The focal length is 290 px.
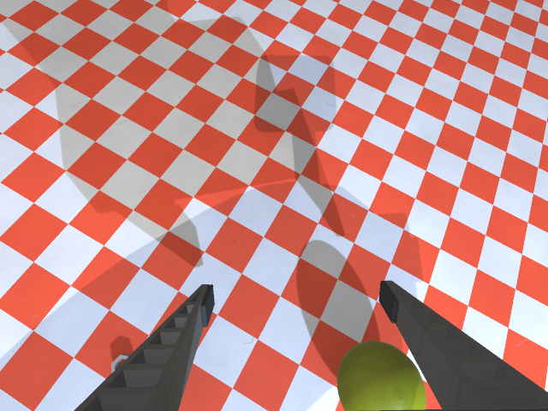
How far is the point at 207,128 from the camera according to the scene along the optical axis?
0.205m

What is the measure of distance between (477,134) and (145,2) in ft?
0.978

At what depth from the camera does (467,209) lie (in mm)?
201

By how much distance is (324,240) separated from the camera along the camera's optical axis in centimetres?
18.2

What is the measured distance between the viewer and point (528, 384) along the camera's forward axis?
84 millimetres

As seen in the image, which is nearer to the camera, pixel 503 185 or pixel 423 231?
pixel 423 231

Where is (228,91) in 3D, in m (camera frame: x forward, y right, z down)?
(0.219, -0.035, -0.088)

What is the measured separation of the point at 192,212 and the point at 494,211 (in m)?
0.210

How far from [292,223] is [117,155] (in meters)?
0.124

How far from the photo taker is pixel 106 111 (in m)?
0.201

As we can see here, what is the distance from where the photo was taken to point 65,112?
198 millimetres

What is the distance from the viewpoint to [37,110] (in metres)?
0.196

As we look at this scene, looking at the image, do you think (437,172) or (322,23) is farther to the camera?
(322,23)

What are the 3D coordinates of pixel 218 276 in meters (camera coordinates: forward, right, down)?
(0.168, -0.032, 0.041)

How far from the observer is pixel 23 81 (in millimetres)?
204

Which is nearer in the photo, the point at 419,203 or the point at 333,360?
the point at 333,360

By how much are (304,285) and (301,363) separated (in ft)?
0.135
